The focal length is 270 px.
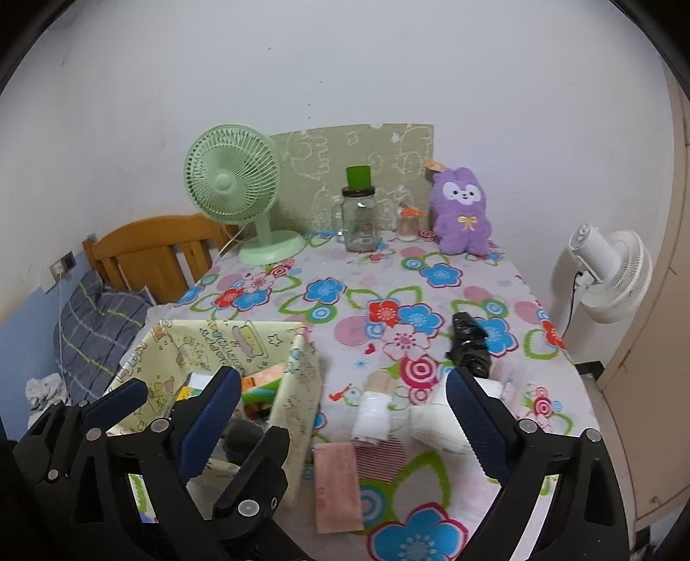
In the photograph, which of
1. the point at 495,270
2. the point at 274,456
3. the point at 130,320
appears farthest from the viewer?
the point at 130,320

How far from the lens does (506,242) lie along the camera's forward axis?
2.152ft

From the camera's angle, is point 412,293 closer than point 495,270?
Yes

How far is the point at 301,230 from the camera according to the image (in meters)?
0.737

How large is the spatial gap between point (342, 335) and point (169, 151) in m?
0.788

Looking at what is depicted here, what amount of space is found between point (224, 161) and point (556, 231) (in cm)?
89.3

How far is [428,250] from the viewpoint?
1.888ft

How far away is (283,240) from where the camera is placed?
0.644m

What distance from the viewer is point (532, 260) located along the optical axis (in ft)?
2.184

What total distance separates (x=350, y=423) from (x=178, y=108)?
90.4 cm

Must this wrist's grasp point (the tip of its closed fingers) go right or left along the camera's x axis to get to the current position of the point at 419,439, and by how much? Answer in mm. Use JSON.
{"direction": "right", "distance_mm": 76}

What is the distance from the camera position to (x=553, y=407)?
0.726 feet

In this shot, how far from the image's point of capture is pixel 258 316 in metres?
0.430

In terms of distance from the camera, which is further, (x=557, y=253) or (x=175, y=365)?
(x=557, y=253)

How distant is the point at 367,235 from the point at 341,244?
0.307 ft

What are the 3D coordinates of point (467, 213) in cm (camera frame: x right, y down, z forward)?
(27.1, -17.8, 51.4)

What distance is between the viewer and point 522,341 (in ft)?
1.036

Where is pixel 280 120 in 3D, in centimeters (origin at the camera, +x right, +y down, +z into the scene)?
(-15.8, -44.8, 56.2)

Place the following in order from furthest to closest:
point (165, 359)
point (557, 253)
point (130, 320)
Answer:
point (130, 320)
point (557, 253)
point (165, 359)

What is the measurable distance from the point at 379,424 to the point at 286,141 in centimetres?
66.1

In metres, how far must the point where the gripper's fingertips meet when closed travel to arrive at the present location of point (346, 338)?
0.240

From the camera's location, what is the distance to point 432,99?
48.3 cm

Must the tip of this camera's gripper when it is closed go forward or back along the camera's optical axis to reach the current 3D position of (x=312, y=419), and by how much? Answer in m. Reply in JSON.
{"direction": "forward", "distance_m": 0.114}

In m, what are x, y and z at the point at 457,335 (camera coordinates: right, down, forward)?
(0.145, 0.051, 0.313)

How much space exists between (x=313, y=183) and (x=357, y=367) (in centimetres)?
51.6

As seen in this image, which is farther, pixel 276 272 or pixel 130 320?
pixel 130 320

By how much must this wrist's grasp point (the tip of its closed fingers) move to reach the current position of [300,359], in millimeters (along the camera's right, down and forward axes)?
(-37, 18, 92)
